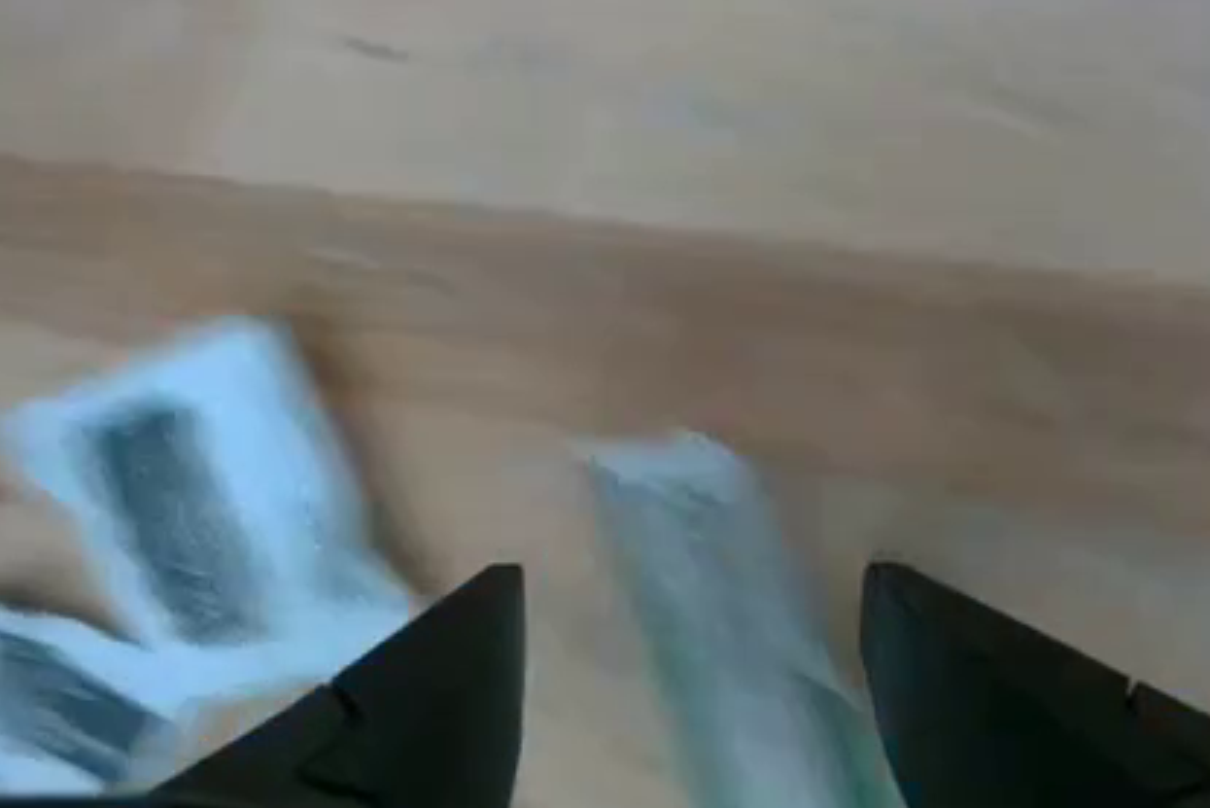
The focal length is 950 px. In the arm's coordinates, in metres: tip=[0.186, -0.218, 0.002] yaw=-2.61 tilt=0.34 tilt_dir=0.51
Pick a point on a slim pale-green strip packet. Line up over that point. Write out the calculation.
Slim pale-green strip packet: at (756, 713)
Where the gripper would land: (704, 569)
Offset right in the picture: about 0.008 m
Offset up in the picture: about -0.018 m
Picture right, in the arm's axes = (cos(yaw), sin(yaw)) = (cos(-2.61), sin(-2.61)) = (-0.862, -0.507)
Picture up, in the arm's axes = (-sin(yaw), cos(yaw)) = (0.507, -0.862)
Move = offset right * picture right + offset up * picture up = 0.008 * (-0.862, -0.507) + (-0.018) * (0.507, -0.862) = (-0.016, 0.011) m
New position = tip + move = (0.186, -0.218) + (-0.016, 0.011) = (0.170, -0.207) m
Distance to move = sqrt((-0.016)^2 + 0.011^2) = 0.019 m
Lined up before moving (within 0.02 m)? 0.019 < 0.02, so yes
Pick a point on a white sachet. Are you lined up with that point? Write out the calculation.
White sachet: at (179, 488)
Where the gripper would land: (704, 569)
Offset right in the picture: about -0.073 m
Offset up in the picture: about 0.004 m
Picture right, in the arm's axes = (cos(yaw), sin(yaw)) = (cos(-2.61), sin(-2.61)) = (-0.862, -0.507)
Picture up, in the arm's axes = (-sin(yaw), cos(yaw)) = (0.507, -0.862)
Move = offset right * picture right + offset up * picture up = -0.073 * (-0.862, -0.507) + 0.004 * (0.507, -0.862) = (0.065, 0.034) m
New position = tip + move = (0.186, -0.218) + (0.065, 0.034) = (0.251, -0.184) m
Distance to move = sqrt(0.065^2 + 0.034^2) = 0.073 m
Lined up (within 0.02 m)? 0.073 >= 0.02, so no
